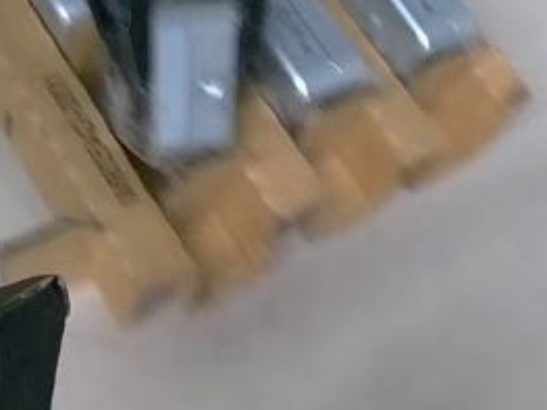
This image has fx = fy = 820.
Prompt: Could you estimate how much farther the spot at pixel (298, 175) is from the camera than the spot at pixel (188, 19)?
Response: 0.036 m

Prompt: Could you estimate how much farther the spot at pixel (493, 165) is from the camera than the spot at pixel (387, 123)?
Response: 0.061 m

Prompt: Could you estimate how much farther the spot at pixel (275, 294) is from the camera than the spot at pixel (129, 138)?
Response: 0.046 m

Prompt: If I'm looking through this camera, how far away is the spot at pixel (105, 94)?
Response: 0.236 m

Prompt: I want to know how far the spot at pixel (493, 165) is from the spot at pixel (387, 123).
Response: 0.078 m

